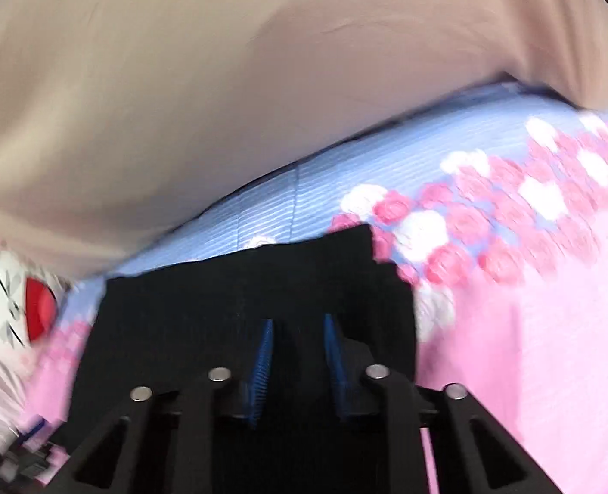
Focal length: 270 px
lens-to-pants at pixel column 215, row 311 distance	173 millimeters
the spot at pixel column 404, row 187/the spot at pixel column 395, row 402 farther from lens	The spot at pixel column 404, row 187
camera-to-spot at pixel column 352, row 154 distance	257 millimeters
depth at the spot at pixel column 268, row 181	275 millimeters
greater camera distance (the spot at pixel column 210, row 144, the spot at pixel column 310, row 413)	The spot at pixel column 210, row 144
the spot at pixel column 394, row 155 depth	238 millimeters
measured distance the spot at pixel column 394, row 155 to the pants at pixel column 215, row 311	211 millimeters
